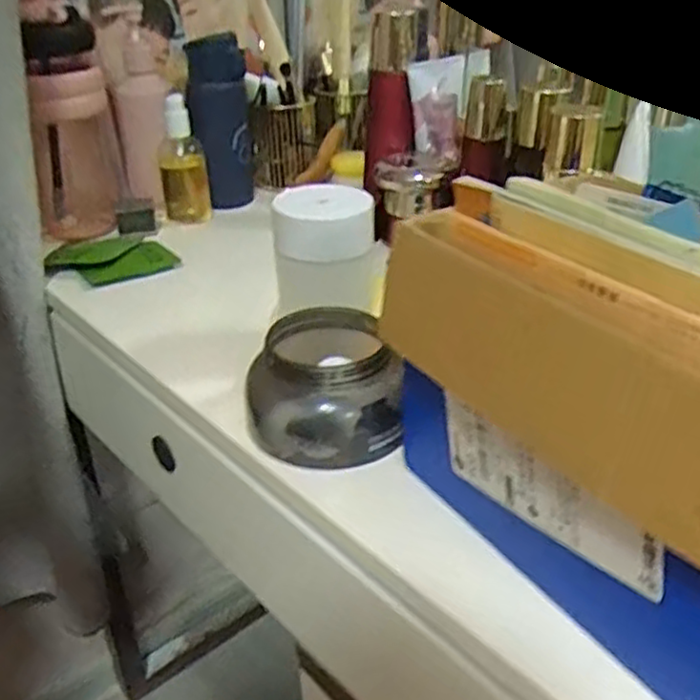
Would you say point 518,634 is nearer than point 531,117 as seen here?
Yes

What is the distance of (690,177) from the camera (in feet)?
1.862

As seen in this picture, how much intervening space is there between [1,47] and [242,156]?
291mm

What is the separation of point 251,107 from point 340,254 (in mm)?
379

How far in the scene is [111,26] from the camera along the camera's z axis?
71.7cm

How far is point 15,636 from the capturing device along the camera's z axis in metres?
0.940

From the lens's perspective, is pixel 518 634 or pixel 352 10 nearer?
pixel 518 634

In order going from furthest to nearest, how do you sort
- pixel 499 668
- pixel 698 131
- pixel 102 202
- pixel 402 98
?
pixel 102 202 > pixel 402 98 > pixel 698 131 > pixel 499 668

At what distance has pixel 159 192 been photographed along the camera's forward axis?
758 mm

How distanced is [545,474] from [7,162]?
488 mm

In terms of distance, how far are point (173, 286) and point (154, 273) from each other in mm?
21

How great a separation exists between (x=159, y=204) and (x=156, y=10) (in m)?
0.196

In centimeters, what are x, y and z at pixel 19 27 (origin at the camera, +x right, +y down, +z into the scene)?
(-25.5, -24.9, 56.9)

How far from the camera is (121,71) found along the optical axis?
745mm

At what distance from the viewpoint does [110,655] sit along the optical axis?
1072 millimetres

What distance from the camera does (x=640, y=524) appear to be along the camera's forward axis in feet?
0.927

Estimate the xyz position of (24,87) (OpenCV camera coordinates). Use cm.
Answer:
(-25.9, -20.9, 58.7)

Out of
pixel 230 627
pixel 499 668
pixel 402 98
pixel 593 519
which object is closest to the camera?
pixel 593 519

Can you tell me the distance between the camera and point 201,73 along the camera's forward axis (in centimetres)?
73.7

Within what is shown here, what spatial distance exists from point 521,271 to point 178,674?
1.057 meters

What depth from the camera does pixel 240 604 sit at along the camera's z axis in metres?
1.210

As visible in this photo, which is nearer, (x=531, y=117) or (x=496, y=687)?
(x=496, y=687)

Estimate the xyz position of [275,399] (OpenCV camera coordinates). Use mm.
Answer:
(-47, 31, 460)
